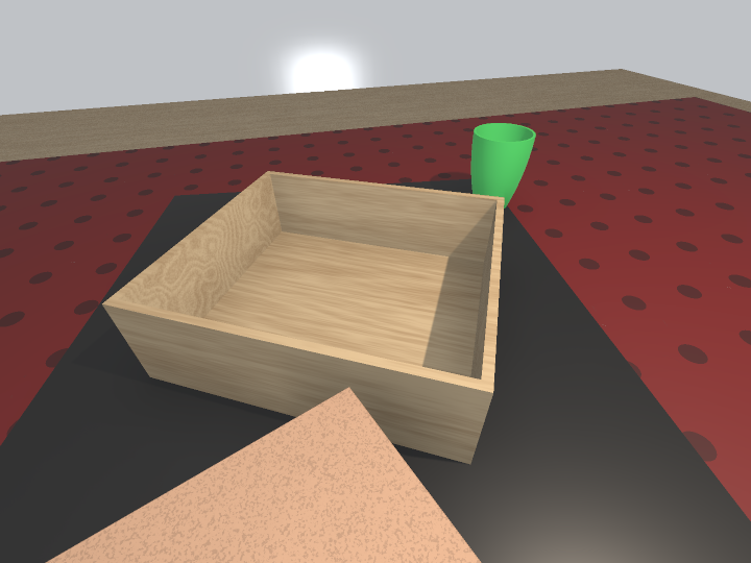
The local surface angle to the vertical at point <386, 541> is 90 degrees.
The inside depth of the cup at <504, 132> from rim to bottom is 7.2 cm.
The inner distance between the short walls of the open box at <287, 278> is 19.9 cm.
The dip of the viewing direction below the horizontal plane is 40 degrees.
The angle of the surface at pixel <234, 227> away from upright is 0 degrees.
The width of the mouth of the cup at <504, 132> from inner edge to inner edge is 5.5 cm.
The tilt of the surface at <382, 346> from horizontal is 0 degrees.
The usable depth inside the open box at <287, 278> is 6.1 cm.
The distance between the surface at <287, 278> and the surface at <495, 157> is 23.2 cm.
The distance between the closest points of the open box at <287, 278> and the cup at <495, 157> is 8.9 cm.
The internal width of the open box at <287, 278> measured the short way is 17.5 cm.
